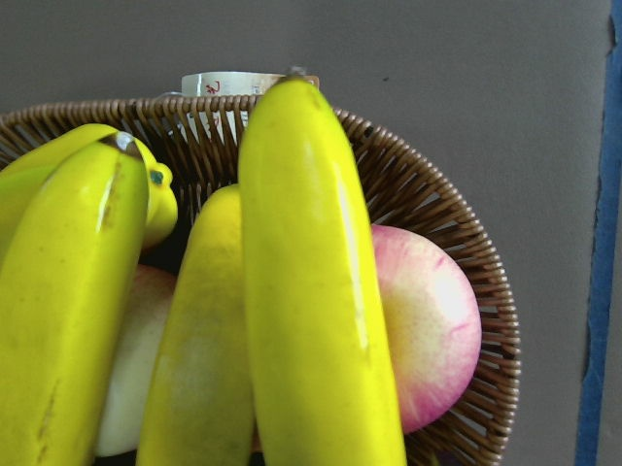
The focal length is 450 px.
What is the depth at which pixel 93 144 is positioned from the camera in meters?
0.156

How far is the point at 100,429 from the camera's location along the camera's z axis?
16.8cm

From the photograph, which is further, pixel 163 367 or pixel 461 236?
pixel 461 236

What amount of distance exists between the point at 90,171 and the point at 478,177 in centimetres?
17.5

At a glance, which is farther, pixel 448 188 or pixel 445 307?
pixel 448 188

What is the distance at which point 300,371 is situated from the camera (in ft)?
0.370

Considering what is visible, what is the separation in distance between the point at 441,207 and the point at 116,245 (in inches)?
4.98

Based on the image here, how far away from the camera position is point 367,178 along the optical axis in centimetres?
20.6

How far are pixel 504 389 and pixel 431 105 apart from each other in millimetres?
137

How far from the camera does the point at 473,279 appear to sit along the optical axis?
189 mm

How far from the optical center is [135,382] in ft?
0.565

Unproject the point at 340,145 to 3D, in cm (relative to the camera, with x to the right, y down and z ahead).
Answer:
(0.8, -2.4, 12.6)

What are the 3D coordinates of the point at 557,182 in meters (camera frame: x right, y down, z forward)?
(0.120, -0.024, 0.220)

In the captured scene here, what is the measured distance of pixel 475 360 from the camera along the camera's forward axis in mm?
160

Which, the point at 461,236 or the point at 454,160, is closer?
the point at 461,236

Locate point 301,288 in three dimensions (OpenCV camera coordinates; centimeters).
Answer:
(-0.3, 1.5, 11.4)

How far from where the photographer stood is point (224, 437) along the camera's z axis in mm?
146

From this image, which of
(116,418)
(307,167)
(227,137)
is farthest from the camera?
(227,137)

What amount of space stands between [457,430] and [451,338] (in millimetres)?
76

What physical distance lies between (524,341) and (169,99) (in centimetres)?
20.6

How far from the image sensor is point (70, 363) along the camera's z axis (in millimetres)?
141

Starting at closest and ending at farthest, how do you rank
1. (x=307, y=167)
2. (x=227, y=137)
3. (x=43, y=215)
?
(x=307, y=167)
(x=43, y=215)
(x=227, y=137)

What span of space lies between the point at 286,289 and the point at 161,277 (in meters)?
0.105
